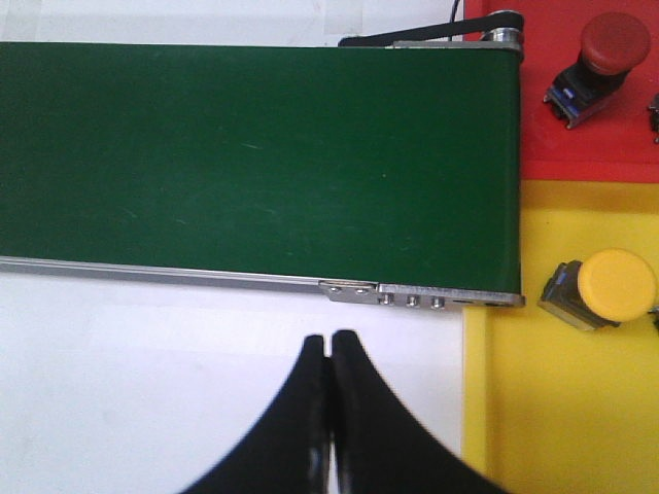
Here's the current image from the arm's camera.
width of the yellow button in scene: 37 mm
farther from camera (the yellow button vs the red tray at column 612, row 148): the red tray
d(the red tray at column 612, row 148, the yellow tray at column 561, row 398): 175 mm
viewer distance to the yellow tray at column 561, row 398: 320 mm
